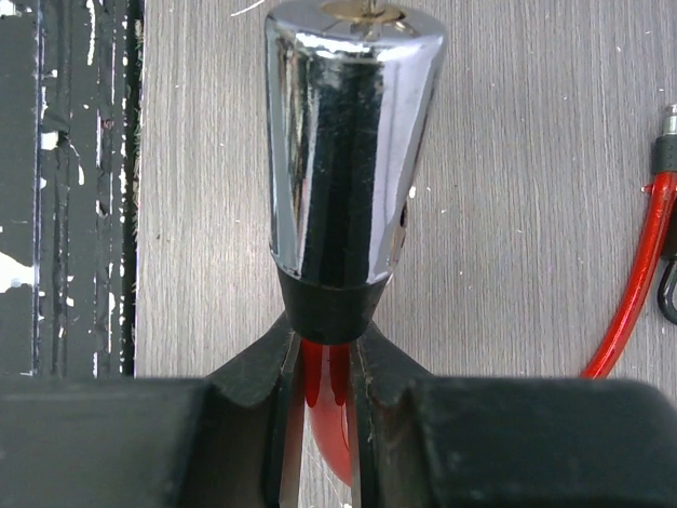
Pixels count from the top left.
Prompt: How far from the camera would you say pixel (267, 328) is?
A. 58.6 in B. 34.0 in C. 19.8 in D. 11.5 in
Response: D. 11.5 in

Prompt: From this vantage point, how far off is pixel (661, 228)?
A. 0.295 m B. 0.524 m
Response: A. 0.295 m

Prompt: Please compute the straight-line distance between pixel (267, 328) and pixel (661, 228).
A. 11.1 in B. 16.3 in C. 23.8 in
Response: A. 11.1 in

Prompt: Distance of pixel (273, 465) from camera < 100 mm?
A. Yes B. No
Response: A. Yes

